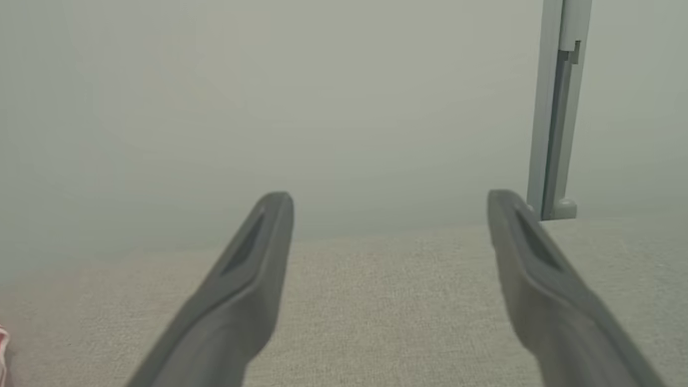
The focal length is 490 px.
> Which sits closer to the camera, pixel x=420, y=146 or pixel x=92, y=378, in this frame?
pixel x=92, y=378
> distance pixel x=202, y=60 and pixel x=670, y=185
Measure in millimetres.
approximately 773 millimetres
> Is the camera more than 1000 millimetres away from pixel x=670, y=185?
no
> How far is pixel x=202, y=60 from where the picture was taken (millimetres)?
approximately 674 millimetres
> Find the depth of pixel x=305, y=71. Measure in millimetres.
approximately 685 millimetres
